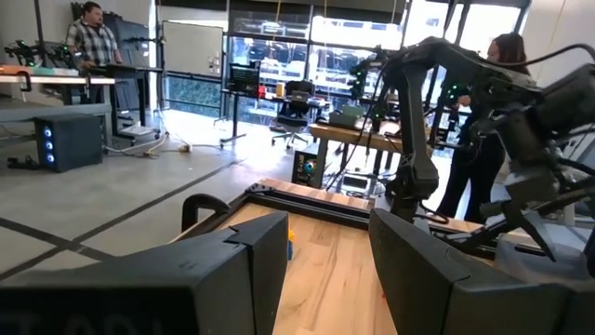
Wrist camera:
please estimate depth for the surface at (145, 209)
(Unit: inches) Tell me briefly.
The depth of the surface at (145, 209) is 93.6 inches.
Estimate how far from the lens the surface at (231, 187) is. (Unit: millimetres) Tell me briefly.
Seen from the camera, the surface at (231, 187) lies at a depth of 3015 millimetres.
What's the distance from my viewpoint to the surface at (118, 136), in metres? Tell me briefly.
The estimated depth of the surface at (118, 136) from the camera is 3.798 metres.
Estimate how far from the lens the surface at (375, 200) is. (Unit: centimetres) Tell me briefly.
The depth of the surface at (375, 200) is 83.6 centimetres.
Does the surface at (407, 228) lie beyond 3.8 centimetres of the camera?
Yes
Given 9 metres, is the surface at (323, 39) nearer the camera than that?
Yes
